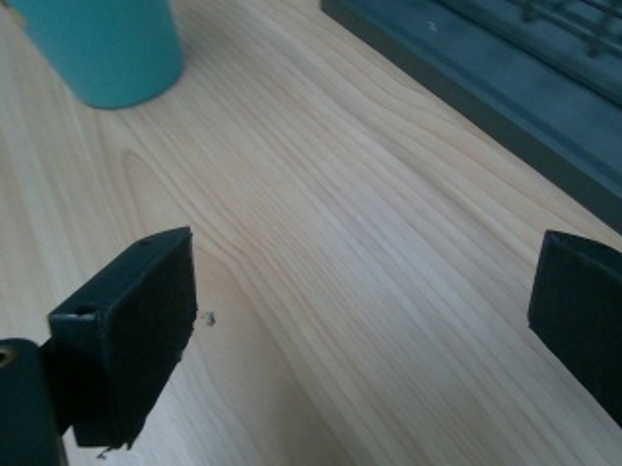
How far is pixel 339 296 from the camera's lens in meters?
0.144

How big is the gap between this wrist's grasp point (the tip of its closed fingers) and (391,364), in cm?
4.1

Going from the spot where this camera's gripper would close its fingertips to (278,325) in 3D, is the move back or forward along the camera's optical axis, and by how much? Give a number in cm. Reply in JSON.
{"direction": "forward", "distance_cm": 2.8}

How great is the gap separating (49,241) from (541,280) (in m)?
0.171

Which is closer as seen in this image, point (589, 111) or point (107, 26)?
point (589, 111)

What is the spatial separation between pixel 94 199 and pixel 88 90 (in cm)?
6.1

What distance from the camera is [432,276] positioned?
0.145 metres

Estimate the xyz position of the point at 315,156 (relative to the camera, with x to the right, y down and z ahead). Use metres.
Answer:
(0.002, -0.033, 0.182)

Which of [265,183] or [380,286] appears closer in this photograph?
[380,286]

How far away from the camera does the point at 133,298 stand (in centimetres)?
6.8

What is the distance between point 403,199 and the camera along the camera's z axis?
165mm

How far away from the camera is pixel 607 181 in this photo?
144mm

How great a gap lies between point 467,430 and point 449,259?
0.056 metres

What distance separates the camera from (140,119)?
205 millimetres

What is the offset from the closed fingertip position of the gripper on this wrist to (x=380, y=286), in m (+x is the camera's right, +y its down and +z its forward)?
(0.012, 0.012, 0.033)

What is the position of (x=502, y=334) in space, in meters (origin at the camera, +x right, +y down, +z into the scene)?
(0.061, 0.032, 0.132)

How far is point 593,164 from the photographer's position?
14.8 cm

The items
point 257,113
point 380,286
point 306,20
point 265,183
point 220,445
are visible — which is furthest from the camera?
point 306,20

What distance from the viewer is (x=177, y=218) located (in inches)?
6.65

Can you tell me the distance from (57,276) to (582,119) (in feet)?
0.670

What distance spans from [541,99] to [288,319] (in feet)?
0.425

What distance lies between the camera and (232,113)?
0.664 feet

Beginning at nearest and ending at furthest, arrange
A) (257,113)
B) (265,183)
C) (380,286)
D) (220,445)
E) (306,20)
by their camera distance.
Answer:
1. (220,445)
2. (380,286)
3. (265,183)
4. (257,113)
5. (306,20)

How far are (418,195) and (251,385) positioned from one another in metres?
0.094

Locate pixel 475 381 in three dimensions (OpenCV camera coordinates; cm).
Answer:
(4.9, 4.4, 12.5)

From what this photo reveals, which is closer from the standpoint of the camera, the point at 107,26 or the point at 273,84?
the point at 107,26

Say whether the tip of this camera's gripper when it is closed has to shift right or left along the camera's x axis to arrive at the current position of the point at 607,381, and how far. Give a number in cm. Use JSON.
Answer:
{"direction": "right", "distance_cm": 4.1}
